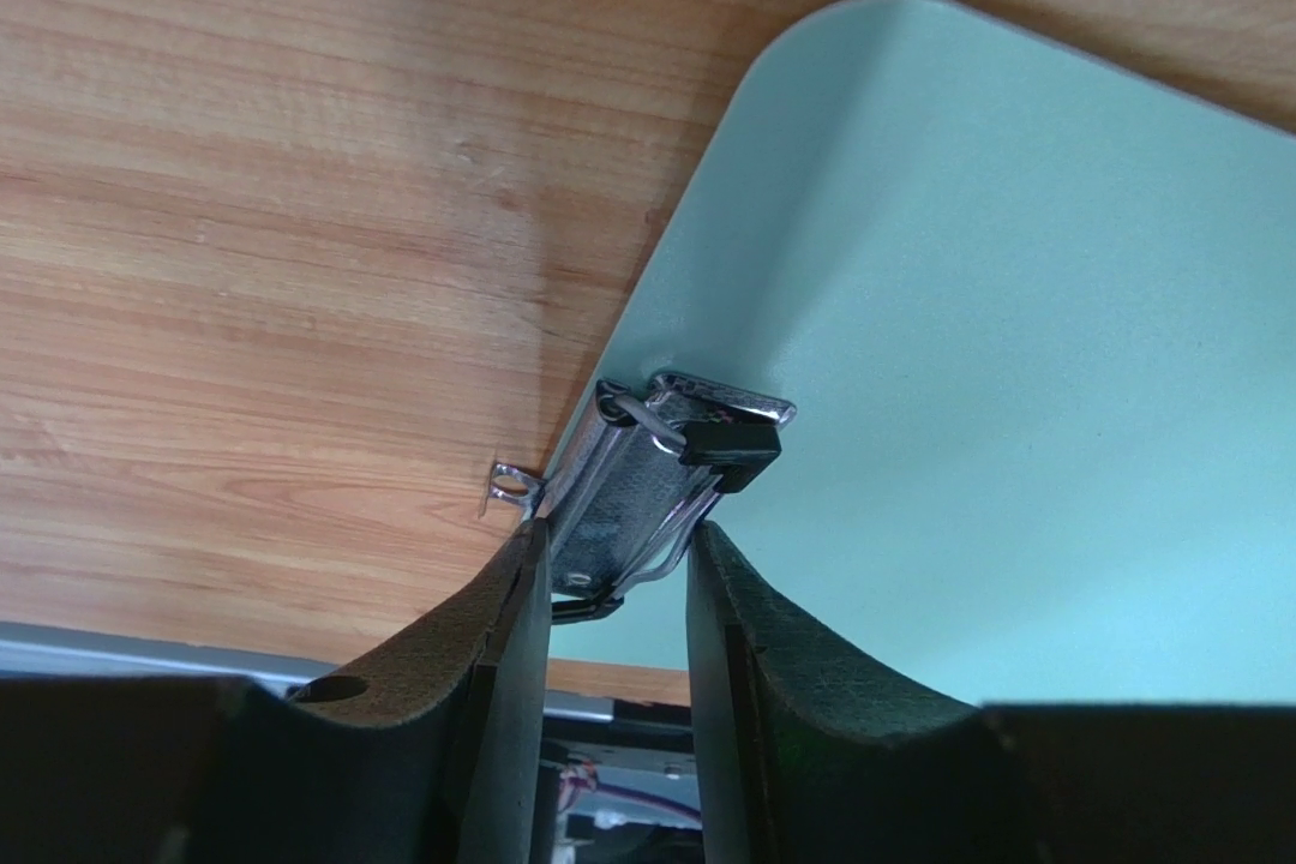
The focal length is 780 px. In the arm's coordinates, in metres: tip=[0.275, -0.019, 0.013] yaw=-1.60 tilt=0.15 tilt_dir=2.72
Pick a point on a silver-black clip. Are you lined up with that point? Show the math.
Silver-black clip: at (665, 451)
Where the gripper would land: (621, 538)
Offset right in the picture ≈ 0.007 m
Offset up in the picture ≈ 0.031 m
Picture right, in the arm's axes = (cos(yaw), sin(yaw)) = (cos(-1.60), sin(-1.60)) = (-0.029, -1.000)
Picture up, in the arm's axes = (-sin(yaw), cos(yaw)) = (1.000, -0.029)
Move = offset right * picture right + offset up * picture up = 0.007 * (-0.029, -1.000) + 0.031 * (1.000, -0.029) = (0.031, -0.008) m
Target = tip + move = (0.275, -0.019) + (0.031, -0.008) = (0.306, -0.027) m
Length of the move = sqrt(0.031^2 + (-0.008)^2) = 0.032 m
Lined up (within 0.02 m)? 0.032 >= 0.02, so no
